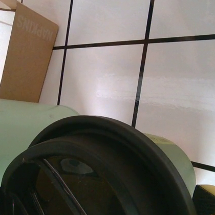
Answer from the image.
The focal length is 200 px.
* **gripper-frame up/down to the brown napkin box at (26, 53):** 41 mm up.
* **gripper-frame up/down to the lid at (97, 176):** 27 mm up.
* **sideways offset of the brown napkin box at (26, 53) from fingertips:** 76 mm to the left.
